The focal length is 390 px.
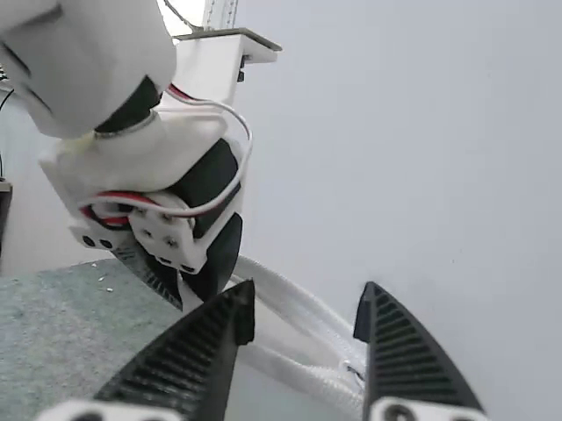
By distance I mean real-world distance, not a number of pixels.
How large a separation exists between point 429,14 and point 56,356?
49.6 cm

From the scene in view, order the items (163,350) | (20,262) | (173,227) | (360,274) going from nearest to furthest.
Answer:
(163,350) < (173,227) < (360,274) < (20,262)

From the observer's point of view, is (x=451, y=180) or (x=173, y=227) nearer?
(x=173, y=227)

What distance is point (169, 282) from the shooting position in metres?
0.183

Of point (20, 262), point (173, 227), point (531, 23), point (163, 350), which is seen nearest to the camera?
point (163, 350)

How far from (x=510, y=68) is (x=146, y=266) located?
0.333 metres

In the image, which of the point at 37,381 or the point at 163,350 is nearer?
the point at 163,350

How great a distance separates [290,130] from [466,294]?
26.2cm

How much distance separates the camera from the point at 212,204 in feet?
0.445

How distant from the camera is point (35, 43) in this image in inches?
4.03

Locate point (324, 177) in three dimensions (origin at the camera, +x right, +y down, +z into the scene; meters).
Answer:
(0.040, -0.038, 0.444)

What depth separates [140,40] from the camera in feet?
0.363

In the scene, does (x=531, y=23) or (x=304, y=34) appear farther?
(x=304, y=34)

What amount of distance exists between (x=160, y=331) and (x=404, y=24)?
0.428 meters

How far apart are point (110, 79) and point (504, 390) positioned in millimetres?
390

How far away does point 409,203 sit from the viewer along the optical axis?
387 mm

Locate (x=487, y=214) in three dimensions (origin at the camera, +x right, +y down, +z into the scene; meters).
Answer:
(0.174, 0.003, 0.347)

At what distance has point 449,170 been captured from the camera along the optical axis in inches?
14.44

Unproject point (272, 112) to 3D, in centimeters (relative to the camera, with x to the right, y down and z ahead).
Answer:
(-2.0, -12.3, 49.4)

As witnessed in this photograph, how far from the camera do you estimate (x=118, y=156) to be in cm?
13.0

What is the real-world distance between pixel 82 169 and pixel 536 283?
0.344m

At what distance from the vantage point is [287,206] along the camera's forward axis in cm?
47.4

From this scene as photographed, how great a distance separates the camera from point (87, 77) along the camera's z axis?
109 millimetres
